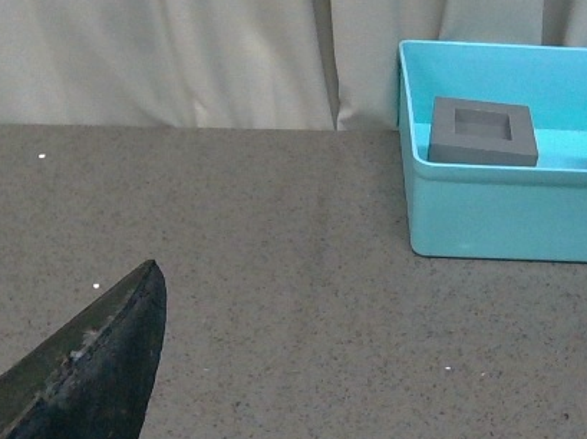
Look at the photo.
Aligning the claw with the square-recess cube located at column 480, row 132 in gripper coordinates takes 4.4 inches right and 6.4 inches down.
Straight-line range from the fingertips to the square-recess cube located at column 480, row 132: 17.0 inches.
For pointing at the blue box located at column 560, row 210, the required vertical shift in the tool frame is down.
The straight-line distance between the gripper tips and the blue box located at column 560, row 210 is 15.0 inches.
